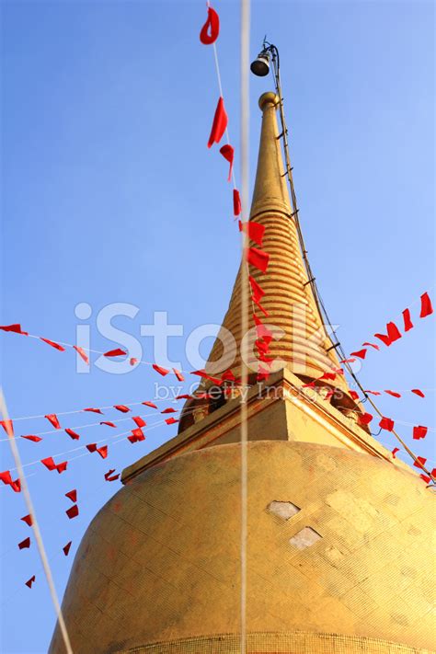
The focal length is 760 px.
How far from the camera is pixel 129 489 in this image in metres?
7.10

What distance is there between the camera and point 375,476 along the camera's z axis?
6.61 m

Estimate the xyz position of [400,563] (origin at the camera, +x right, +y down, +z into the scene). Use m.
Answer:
(1.40, 1.81, 5.85)

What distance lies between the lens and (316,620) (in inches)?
206

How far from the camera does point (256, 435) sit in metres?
8.08

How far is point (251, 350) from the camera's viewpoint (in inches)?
384

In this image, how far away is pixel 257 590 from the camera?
5484mm

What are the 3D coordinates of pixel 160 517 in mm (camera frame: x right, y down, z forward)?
(-489, 1618, 6496)

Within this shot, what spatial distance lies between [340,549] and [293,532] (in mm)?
380

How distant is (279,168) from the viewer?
14.3m

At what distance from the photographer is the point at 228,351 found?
10.2 metres

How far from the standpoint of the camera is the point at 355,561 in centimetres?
574

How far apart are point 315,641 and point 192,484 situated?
198 centimetres

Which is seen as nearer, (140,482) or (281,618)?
(281,618)

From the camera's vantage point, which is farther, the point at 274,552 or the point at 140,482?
the point at 140,482

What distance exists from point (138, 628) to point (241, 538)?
39.6 inches

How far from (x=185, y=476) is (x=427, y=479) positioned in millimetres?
2470

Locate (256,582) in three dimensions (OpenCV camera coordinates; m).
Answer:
(0.28, 1.86, 5.55)

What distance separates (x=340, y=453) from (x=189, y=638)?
7.29 feet

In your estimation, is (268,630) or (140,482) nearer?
(268,630)

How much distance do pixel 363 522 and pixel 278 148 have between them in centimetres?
989
